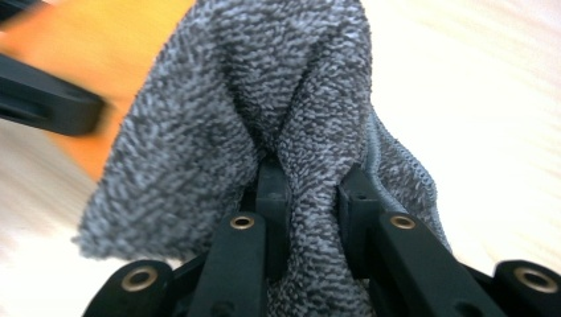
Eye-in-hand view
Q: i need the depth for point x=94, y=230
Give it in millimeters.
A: 80
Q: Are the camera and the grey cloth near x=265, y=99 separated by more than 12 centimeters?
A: no
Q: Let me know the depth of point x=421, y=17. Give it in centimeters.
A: 25.9
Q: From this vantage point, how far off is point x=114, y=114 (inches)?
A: 3.6
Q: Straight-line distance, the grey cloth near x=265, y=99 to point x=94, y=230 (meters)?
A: 0.061
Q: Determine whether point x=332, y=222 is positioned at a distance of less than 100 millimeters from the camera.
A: yes
